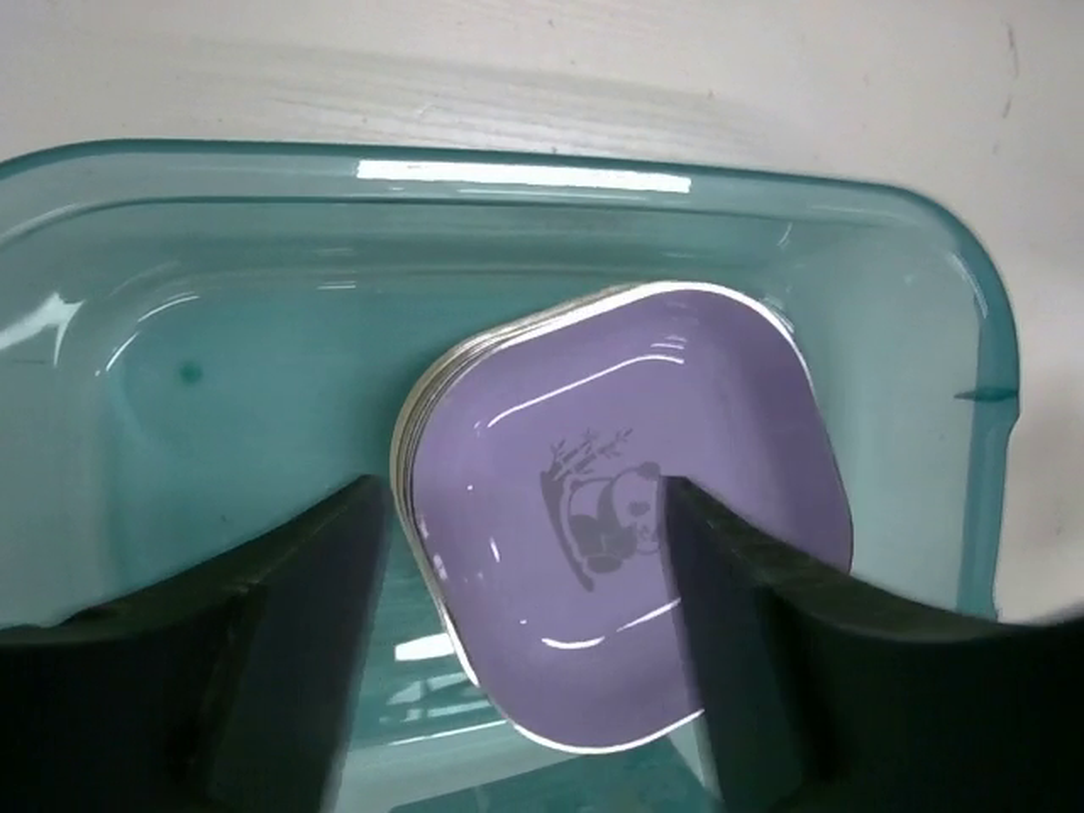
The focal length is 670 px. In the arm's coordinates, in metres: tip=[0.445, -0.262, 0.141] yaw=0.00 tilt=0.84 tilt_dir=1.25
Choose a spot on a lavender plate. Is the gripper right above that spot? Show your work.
Lavender plate: at (551, 439)
Where the gripper would land: (451, 442)
Error right in the picture ≈ 0.040 m
Error up in the picture ≈ -0.002 m
Picture right, in the arm's axes = (cos(yaw), sin(yaw)) = (cos(0.00), sin(0.00)) = (1.000, 0.000)
Picture up, in the arm's axes = (-sin(yaw), cos(yaw)) = (0.000, 1.000)
Move = error right × picture right + error up × picture up = 0.040 × (1.000, 0.000) + (-0.002) × (0.000, 1.000) = (0.040, -0.002) m
Target = tip + move = (0.445, -0.262) + (0.040, -0.002) = (0.485, -0.264) m
Distance to move = √(0.040² + (-0.002)²) = 0.040 m
Lined up (within 0.02 m)? 0.040 ≥ 0.02, so no
